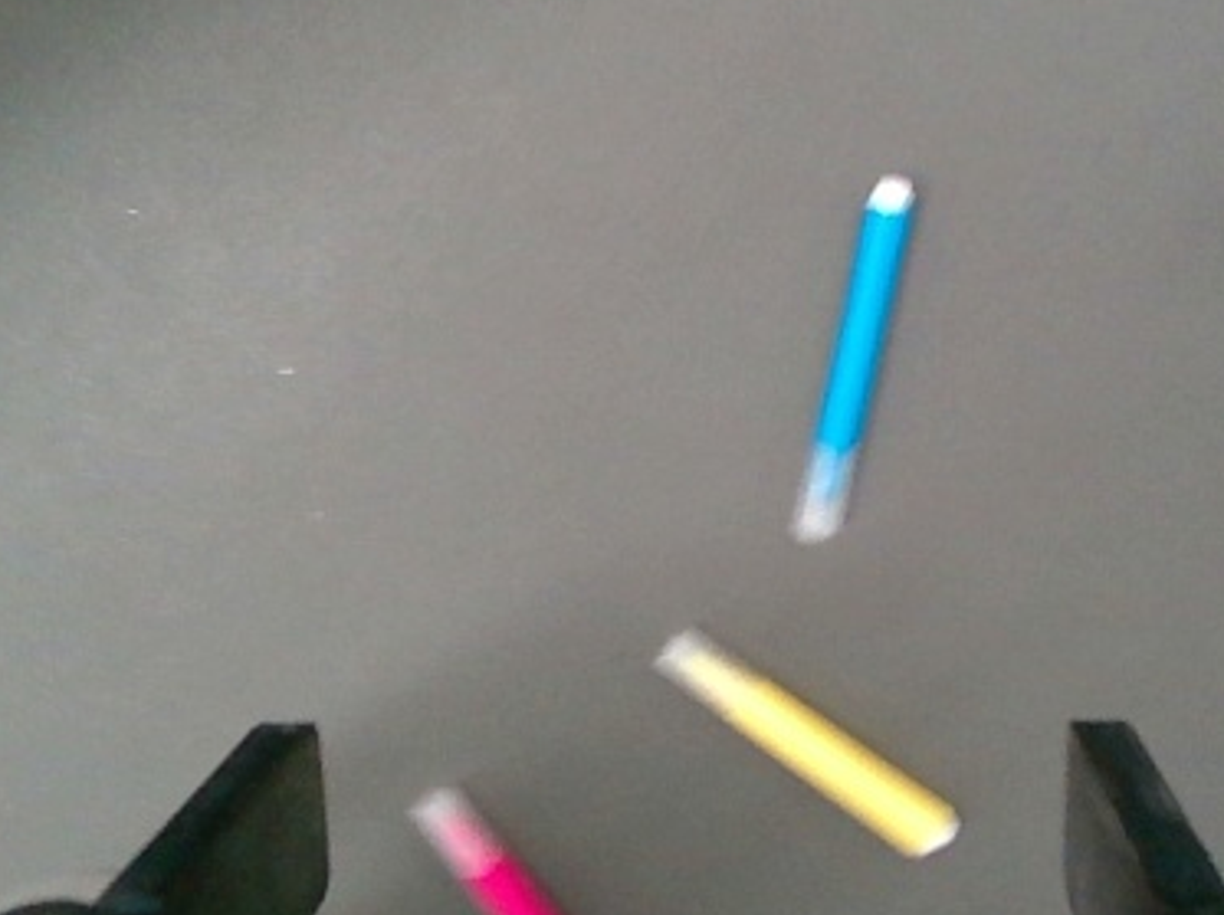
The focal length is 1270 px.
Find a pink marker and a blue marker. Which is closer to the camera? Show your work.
Pink marker: at (500, 887), depth ≈ 51.5 cm
Blue marker: at (858, 349), depth ≈ 45.5 cm
Depths: 45.5 < 51.5
Closer to the camera: blue marker
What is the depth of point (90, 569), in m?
0.504
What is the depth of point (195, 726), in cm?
51.5
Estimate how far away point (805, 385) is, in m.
0.469
